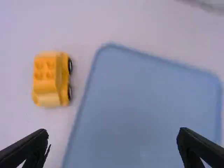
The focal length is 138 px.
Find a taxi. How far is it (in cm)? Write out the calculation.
Location: (51, 79)
Edges: (33, 79), (70, 80)
Size in pixels = √((70 - 33)² + (80 - 79)²) = 37 px
True size ≈ 5.9 cm
Distance from the camera = focal length · true size / size in pixels = 138 · 5.9 / 37 = 22.0 cm
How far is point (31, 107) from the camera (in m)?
0.242
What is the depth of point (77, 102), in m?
0.254
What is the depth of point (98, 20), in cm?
29.9
